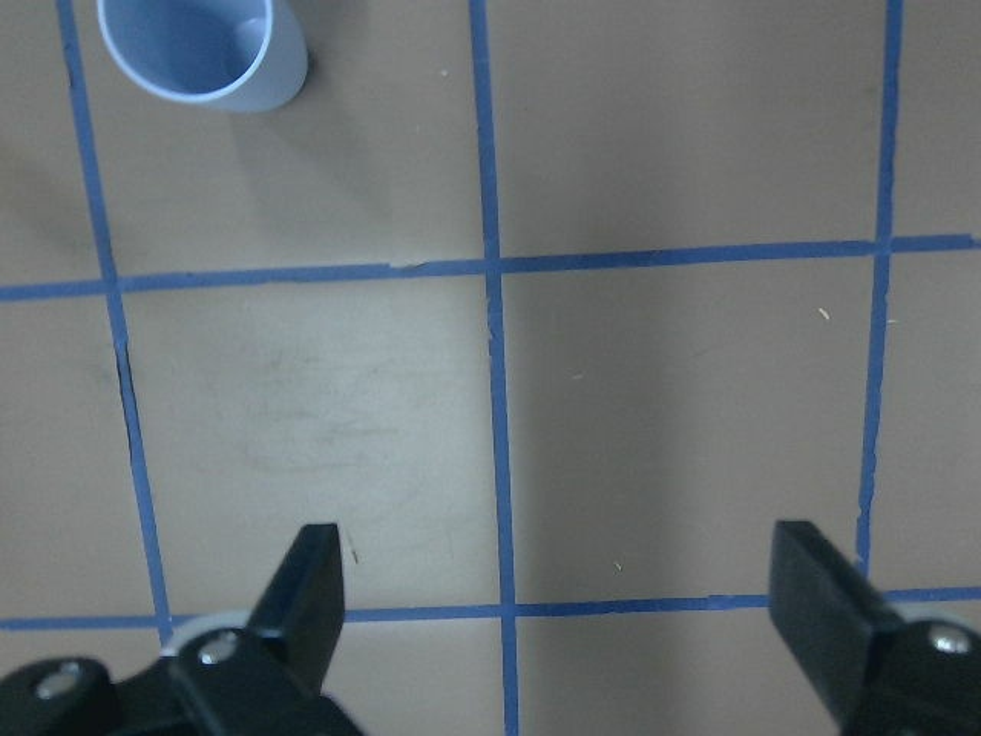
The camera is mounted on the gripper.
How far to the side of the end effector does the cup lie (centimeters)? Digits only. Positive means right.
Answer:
-18.2
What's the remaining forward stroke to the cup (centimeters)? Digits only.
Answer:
29.9
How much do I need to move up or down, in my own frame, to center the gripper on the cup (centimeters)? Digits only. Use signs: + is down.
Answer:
-16.4
